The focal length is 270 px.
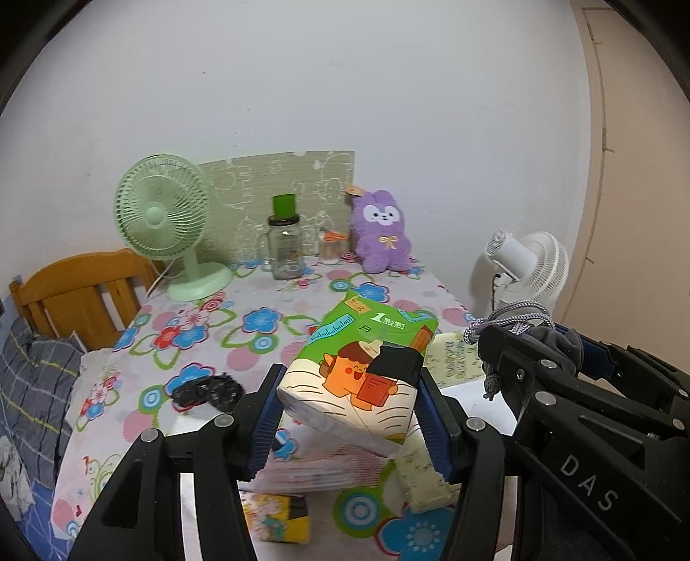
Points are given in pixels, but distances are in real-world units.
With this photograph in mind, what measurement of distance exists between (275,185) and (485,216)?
657 mm

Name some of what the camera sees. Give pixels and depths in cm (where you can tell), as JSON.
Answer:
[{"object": "plush bunny", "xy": [382, 235], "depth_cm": 59.7}, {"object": "glass jar", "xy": [286, 248]}, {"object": "desk fan", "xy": [166, 216], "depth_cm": 37.6}, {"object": "green tissue pack", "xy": [367, 358], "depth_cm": 10.5}, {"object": "table", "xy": [207, 328], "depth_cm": 43.2}]

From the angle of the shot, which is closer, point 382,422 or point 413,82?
point 382,422

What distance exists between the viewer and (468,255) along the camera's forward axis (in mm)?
828

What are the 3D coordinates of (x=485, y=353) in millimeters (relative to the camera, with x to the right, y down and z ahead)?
(66, 25, 114)

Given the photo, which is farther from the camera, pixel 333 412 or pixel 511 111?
pixel 511 111

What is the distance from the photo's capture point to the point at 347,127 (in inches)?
22.10

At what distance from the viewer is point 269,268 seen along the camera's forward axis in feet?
2.111

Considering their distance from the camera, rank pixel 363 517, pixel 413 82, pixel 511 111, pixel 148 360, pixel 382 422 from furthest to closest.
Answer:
pixel 511 111 > pixel 413 82 > pixel 148 360 > pixel 363 517 > pixel 382 422

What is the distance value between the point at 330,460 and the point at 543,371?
0.753 feet

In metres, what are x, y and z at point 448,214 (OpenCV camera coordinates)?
(0.305, -0.264, 0.738)

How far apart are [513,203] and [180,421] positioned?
3.461 ft

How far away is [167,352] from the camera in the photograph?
369 millimetres

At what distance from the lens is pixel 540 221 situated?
815mm

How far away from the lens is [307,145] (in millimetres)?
567

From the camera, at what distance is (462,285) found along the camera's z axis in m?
0.888

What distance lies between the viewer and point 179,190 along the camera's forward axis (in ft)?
1.207

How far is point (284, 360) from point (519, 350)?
0.330 metres
